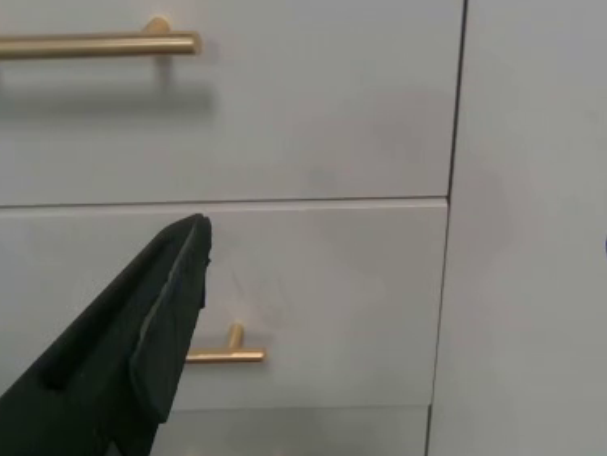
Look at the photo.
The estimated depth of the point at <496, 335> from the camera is 41 centimeters.
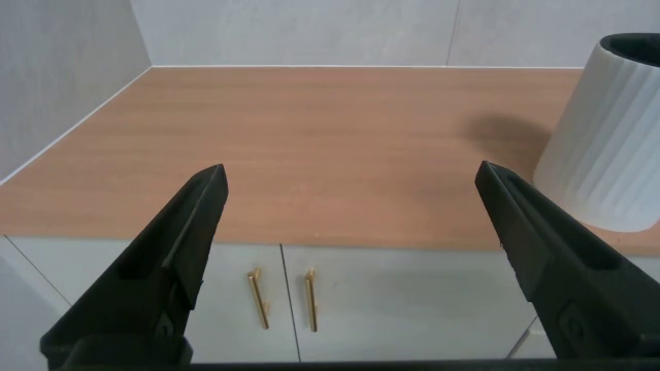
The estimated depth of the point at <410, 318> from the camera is 56 centimeters.
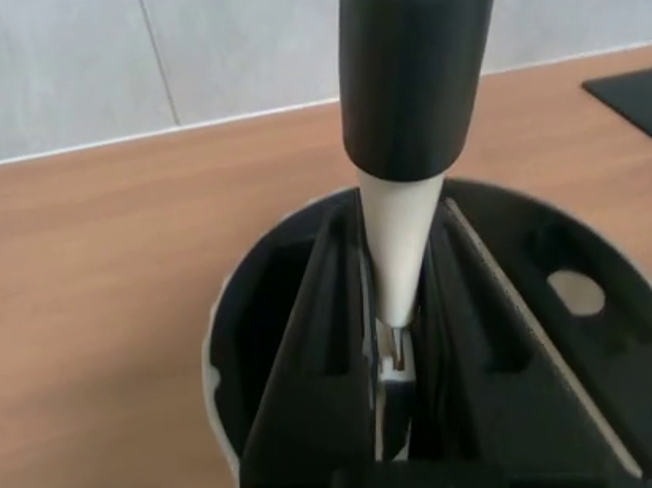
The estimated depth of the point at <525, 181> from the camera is 53 centimeters.
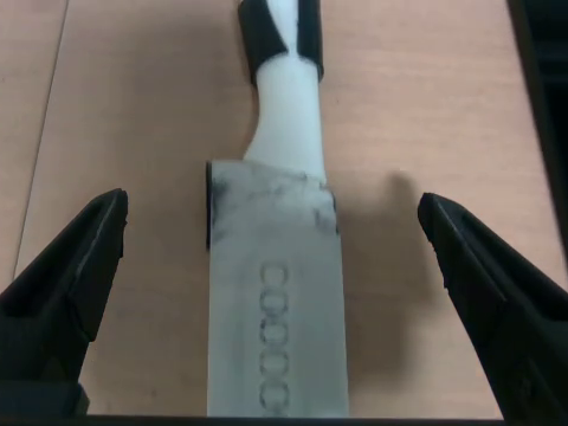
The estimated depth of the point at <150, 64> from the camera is 17 centimeters.
